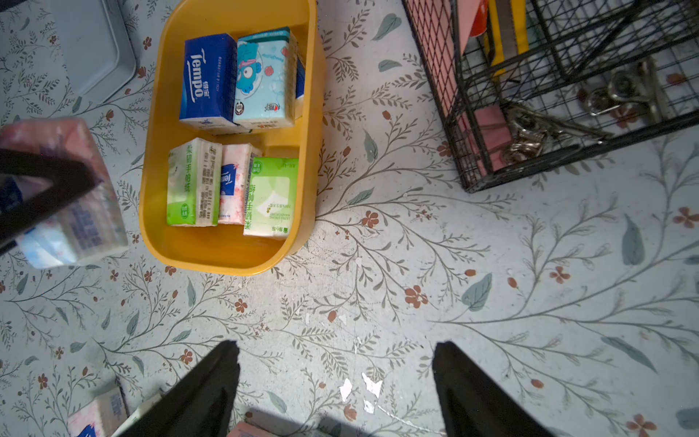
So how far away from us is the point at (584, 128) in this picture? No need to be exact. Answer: approx. 17 cm
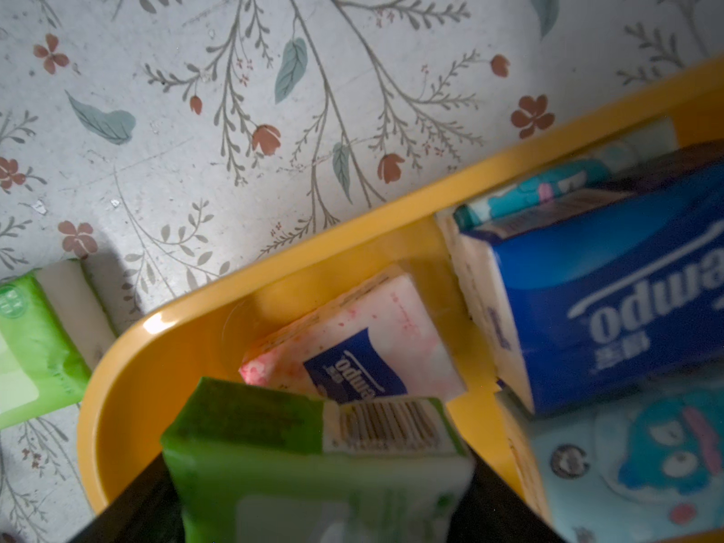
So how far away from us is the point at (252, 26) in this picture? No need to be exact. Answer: approx. 12 cm
